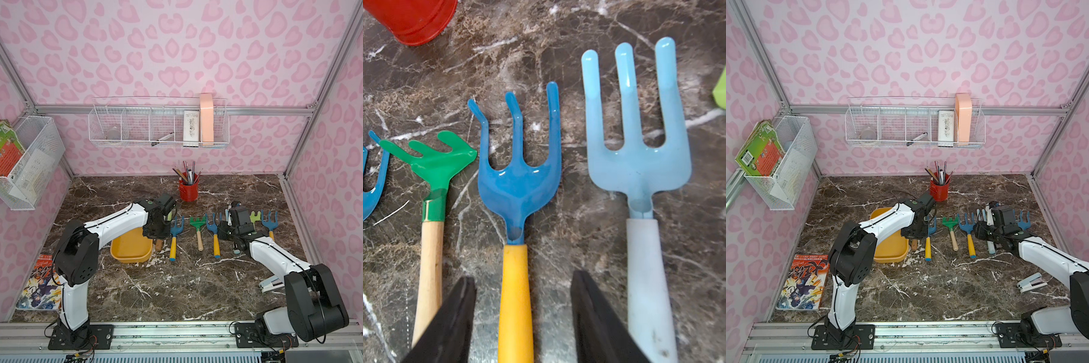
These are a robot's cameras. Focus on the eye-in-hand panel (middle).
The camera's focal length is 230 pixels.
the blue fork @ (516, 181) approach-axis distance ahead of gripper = 9 centimetres
